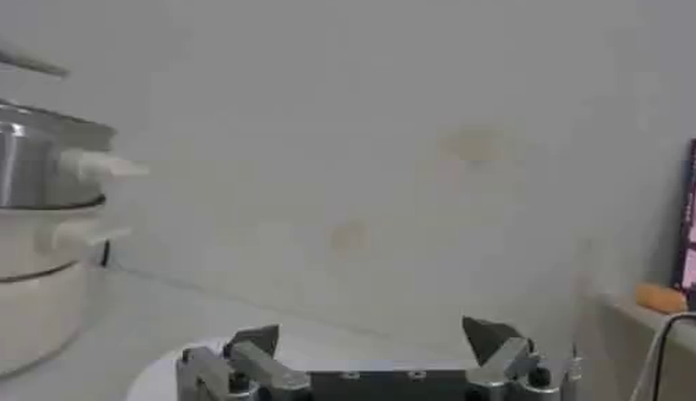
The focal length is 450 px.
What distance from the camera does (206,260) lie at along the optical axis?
697mm

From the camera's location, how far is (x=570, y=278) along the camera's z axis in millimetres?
669

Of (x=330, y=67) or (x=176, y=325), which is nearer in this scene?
(x=176, y=325)

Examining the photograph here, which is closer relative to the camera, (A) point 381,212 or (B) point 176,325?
(B) point 176,325

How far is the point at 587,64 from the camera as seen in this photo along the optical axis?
2.136 feet

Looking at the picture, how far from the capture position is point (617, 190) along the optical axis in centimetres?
65.8

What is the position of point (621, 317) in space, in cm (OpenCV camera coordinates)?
(36.5, 15.5, 58.5)

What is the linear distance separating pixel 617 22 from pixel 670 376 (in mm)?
477

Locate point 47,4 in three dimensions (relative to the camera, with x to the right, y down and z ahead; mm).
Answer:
(-448, -291, 684)

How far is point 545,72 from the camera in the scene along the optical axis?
0.655 metres

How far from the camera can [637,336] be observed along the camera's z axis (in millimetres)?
549

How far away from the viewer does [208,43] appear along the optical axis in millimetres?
677

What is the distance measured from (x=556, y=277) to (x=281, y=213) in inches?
16.80

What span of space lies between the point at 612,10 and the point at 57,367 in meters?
0.805

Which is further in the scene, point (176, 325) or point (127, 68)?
point (127, 68)

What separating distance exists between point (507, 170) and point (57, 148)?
558mm

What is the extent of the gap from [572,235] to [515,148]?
156 mm

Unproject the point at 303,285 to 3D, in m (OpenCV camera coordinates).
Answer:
(-0.068, 0.131, 0.692)

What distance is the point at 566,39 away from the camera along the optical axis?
0.651 metres

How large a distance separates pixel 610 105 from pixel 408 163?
30.3cm

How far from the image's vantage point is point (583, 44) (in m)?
0.650
